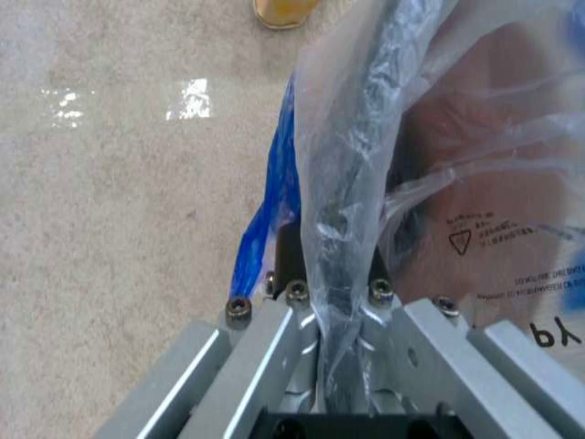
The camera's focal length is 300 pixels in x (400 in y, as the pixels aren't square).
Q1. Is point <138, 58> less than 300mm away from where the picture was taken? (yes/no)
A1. no

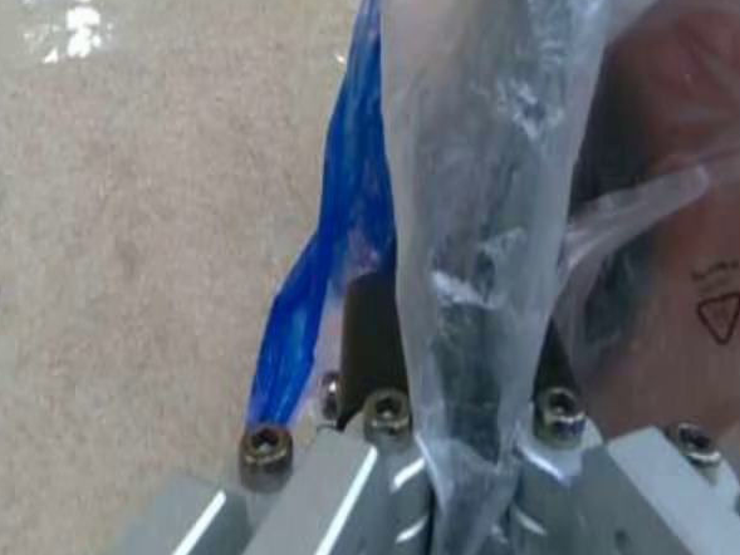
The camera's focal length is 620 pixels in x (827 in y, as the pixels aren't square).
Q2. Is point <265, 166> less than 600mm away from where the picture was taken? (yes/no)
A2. yes

